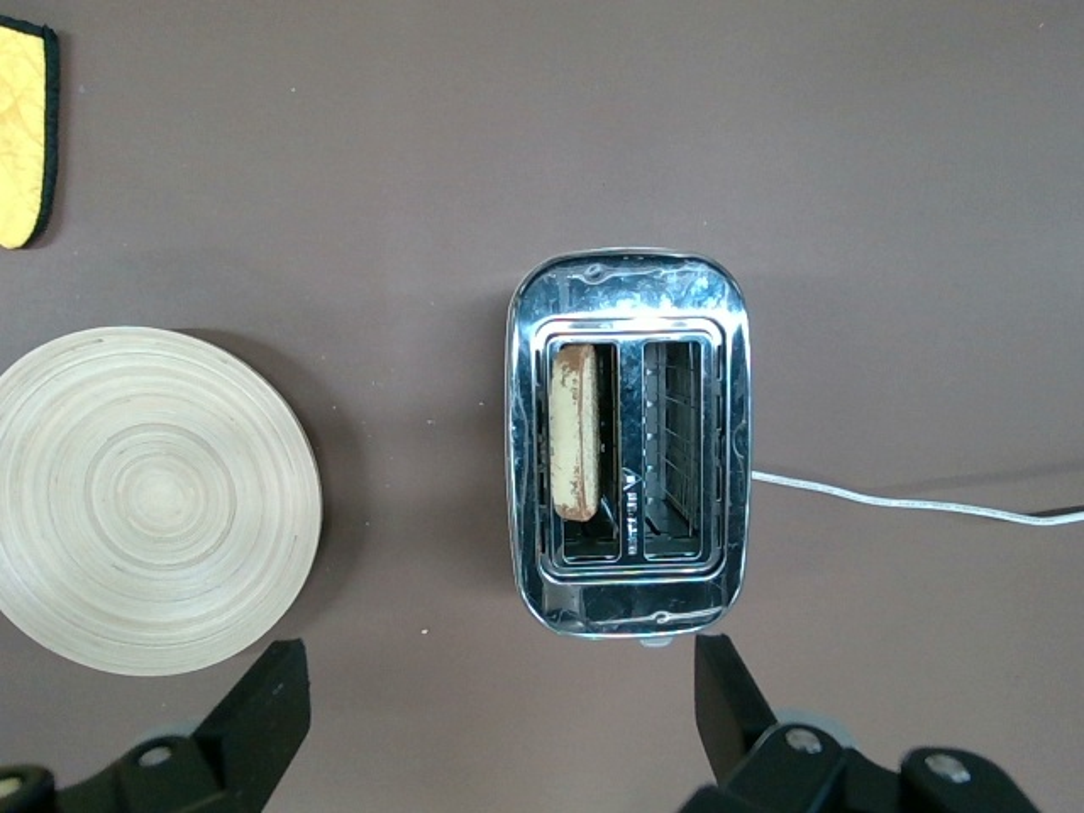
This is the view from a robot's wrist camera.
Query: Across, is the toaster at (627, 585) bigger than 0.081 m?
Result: yes
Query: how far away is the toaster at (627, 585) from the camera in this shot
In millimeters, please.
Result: 418 mm
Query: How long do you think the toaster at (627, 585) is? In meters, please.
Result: 0.244 m
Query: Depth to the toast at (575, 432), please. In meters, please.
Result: 0.410 m
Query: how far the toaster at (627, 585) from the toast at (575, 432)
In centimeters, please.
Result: 10.4 cm
